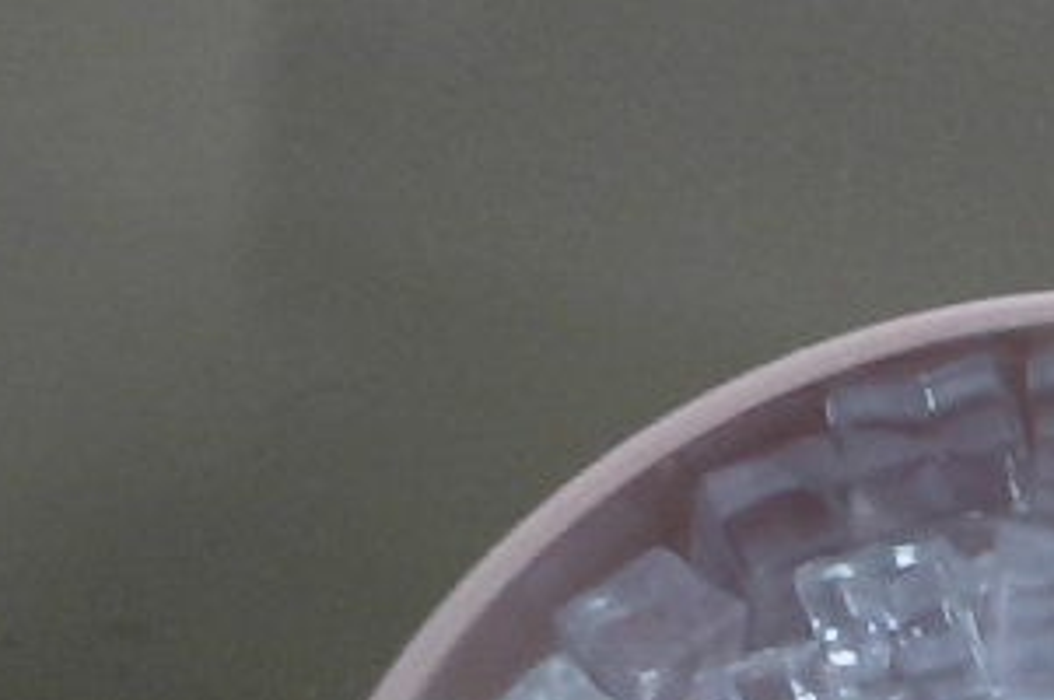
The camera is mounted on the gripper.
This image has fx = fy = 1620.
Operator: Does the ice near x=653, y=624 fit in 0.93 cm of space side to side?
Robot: nope
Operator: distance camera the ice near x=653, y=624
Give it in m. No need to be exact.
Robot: 0.24 m
